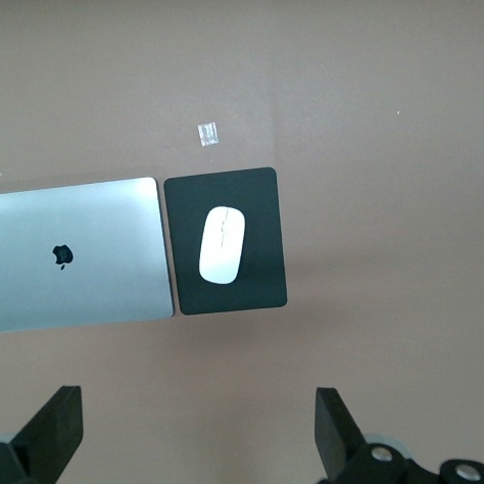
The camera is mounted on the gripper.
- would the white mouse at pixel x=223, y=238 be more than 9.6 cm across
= No
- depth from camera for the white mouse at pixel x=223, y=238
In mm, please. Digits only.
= 578
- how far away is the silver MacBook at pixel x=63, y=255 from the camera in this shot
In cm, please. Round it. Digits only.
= 59
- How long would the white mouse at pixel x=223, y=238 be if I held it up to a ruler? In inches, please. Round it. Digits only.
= 4
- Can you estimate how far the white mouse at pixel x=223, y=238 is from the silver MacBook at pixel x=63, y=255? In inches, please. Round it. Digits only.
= 9
